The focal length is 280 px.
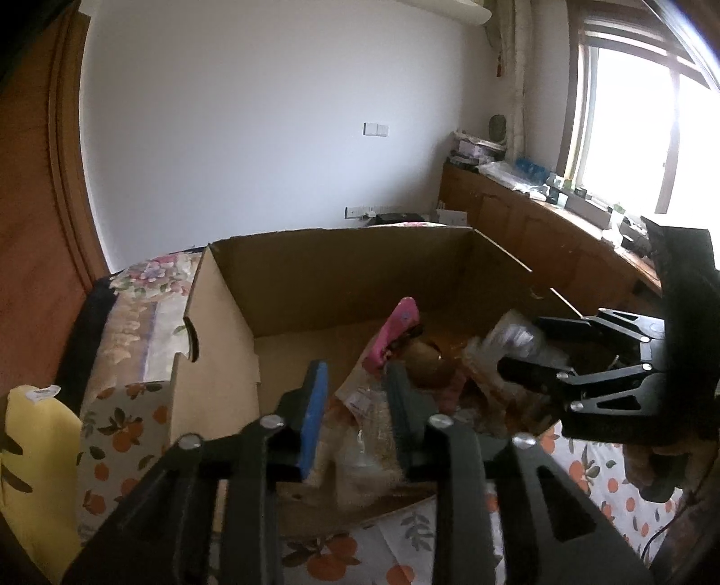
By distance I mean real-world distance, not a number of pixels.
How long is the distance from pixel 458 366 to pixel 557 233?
53.25 inches

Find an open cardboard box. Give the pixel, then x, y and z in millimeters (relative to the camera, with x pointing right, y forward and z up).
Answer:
(342, 265), at (-16, 288, 35)

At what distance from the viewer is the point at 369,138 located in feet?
5.240

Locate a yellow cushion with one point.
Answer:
(31, 467)

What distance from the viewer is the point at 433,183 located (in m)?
1.957

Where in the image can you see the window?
(630, 125)

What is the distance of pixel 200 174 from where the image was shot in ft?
4.440

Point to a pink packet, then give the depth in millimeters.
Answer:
[398, 330], 249 millimeters

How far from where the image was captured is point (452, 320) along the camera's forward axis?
357mm

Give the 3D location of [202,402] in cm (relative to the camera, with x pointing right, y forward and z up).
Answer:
(-8.9, 13.3, -5.9)

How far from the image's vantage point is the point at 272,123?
52.69 inches

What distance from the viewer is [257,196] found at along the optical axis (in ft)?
5.216

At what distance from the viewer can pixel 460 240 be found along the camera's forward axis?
31.6 cm

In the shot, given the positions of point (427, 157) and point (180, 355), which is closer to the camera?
point (180, 355)

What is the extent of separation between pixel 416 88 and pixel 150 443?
2105 mm

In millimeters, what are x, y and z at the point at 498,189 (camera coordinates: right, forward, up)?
(877, 1463, 681)

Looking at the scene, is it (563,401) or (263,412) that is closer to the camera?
(563,401)

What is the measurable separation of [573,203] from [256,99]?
78.69 inches

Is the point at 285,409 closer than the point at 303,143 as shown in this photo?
Yes

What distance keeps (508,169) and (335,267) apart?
69.77 inches

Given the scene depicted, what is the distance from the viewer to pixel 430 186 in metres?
1.967

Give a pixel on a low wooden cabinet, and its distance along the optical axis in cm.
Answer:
(540, 234), 125.2 cm
